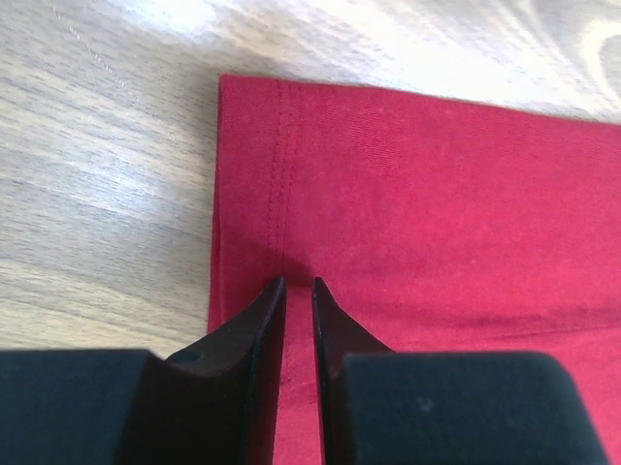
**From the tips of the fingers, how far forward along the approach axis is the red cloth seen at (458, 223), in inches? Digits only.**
0.9

